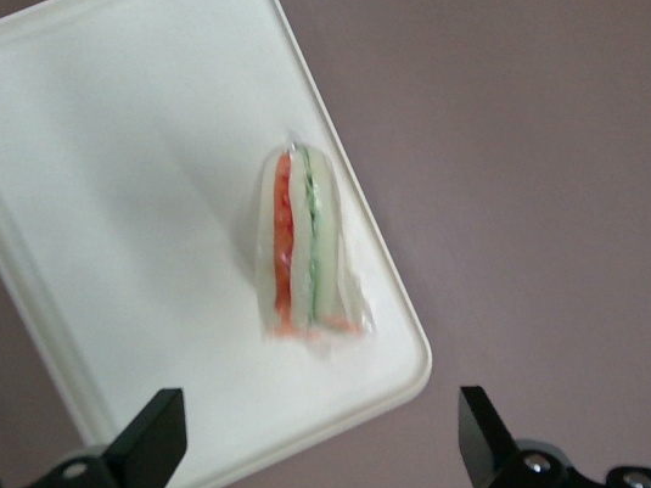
Q1. Does the tray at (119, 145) lie left or right of the jaws?
A1. Left.

Q2. In the eye-in-hand camera, how far vertically is the tray from the gripper's approach line? A rough figure will do.
A2. 9 centimetres up.

Q3. I need the approach-axis distance from the fingertips to the tray. A rough figure will do.
A3. Approx. 21 centimetres.

